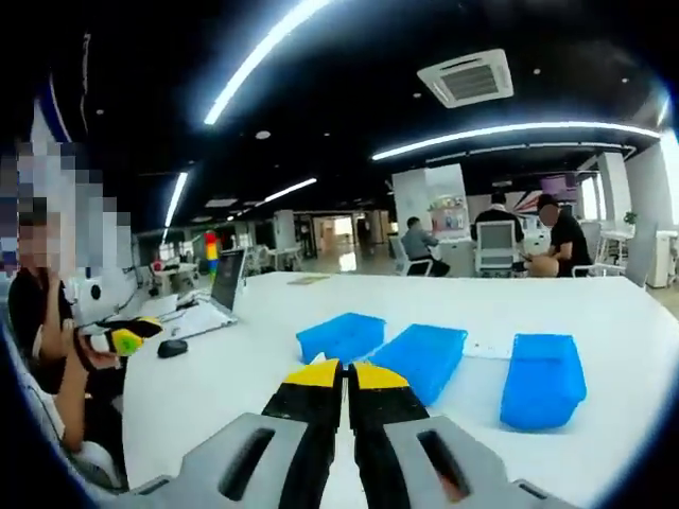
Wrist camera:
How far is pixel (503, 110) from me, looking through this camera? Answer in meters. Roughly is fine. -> 2.1 meters
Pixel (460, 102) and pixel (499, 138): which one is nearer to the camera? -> pixel (460, 102)
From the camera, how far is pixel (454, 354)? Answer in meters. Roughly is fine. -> 0.3 meters
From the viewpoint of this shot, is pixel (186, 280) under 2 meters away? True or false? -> false
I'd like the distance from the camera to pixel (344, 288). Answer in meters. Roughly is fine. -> 1.0 meters
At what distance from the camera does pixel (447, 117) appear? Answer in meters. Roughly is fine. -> 2.6 meters
